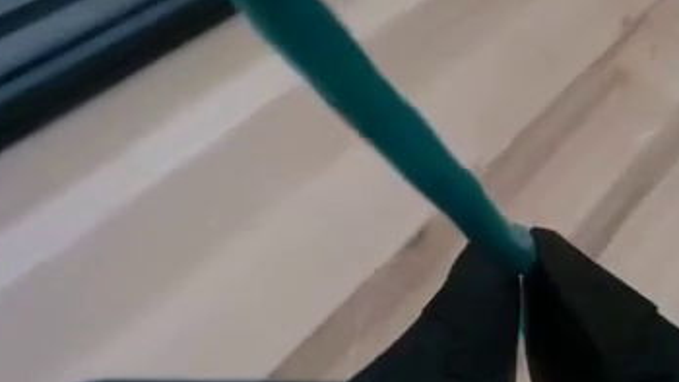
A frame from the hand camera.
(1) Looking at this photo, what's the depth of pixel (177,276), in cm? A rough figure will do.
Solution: 23 centimetres, roughly.
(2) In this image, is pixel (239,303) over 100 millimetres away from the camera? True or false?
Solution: true
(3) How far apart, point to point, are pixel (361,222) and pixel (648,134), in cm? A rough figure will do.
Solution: 13 centimetres or so.
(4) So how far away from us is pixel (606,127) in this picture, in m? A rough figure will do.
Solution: 0.26 metres from the camera.
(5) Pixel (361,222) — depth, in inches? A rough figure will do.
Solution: 9 inches.
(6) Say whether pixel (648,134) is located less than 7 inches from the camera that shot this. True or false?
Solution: false
